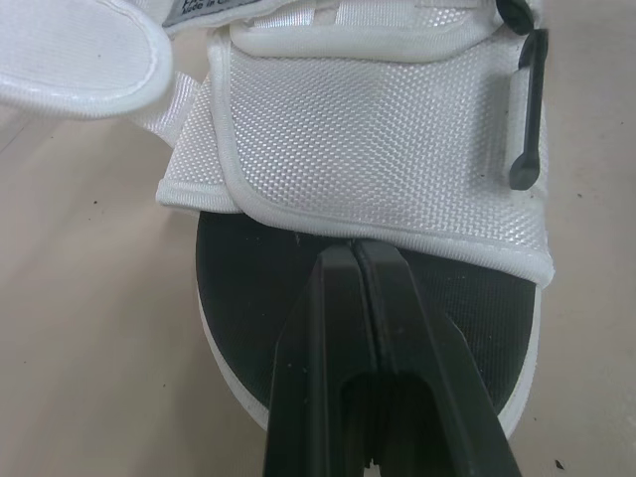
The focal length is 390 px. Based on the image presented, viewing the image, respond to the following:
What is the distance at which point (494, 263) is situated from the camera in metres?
0.091

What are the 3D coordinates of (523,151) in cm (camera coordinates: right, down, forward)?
(4.5, -1.9, 8.5)

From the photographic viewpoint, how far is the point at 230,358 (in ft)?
0.324

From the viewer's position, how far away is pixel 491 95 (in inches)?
3.85

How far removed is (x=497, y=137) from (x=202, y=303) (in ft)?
0.292

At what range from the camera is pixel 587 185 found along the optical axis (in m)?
0.152

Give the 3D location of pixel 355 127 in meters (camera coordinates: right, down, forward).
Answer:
(0.009, -0.029, 0.103)

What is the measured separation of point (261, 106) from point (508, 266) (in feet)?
0.257

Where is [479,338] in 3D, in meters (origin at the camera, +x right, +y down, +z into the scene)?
(0.037, 0.023, 0.089)

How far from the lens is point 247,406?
0.097 metres

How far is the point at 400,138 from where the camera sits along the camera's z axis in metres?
0.098

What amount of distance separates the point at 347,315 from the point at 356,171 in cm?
5.1

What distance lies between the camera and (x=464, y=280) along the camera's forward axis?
0.092 m

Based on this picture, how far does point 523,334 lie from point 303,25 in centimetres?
10.4

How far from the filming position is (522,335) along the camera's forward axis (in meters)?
0.091

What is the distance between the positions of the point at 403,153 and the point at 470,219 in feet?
0.076

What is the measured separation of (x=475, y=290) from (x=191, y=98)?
9.8cm

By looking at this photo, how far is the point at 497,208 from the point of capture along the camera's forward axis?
0.093 metres
